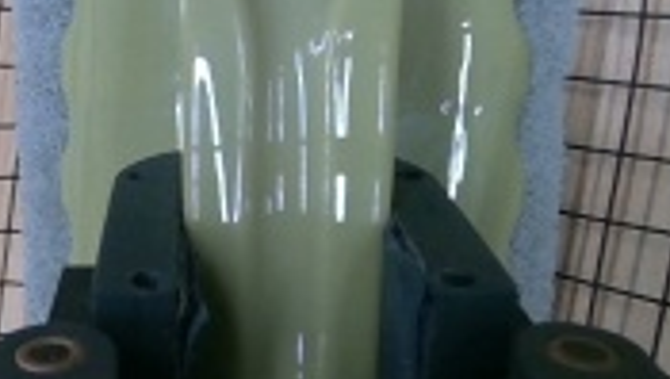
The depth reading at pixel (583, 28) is 7 inches.
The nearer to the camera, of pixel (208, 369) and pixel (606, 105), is pixel (208, 369).
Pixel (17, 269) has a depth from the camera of 8 inches.
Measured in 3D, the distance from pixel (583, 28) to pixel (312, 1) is 4 inches.
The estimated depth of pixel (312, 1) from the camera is 3 inches.
